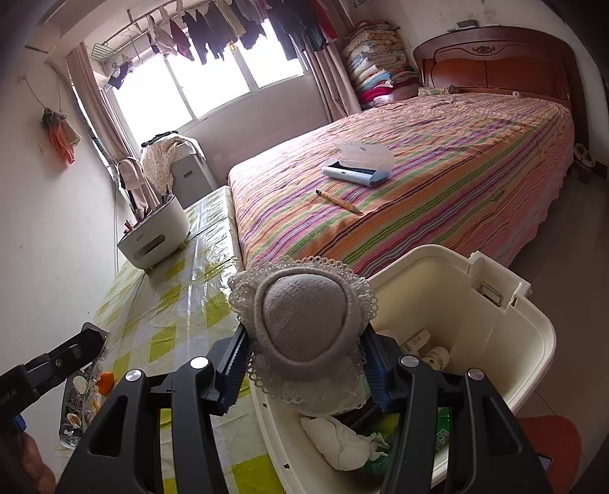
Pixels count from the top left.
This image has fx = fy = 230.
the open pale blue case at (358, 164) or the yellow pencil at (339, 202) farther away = The open pale blue case
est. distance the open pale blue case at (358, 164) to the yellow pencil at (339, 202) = 11cm
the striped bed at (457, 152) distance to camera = 36cm
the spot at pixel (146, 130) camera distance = 191cm
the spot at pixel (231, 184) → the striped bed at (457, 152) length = 99cm
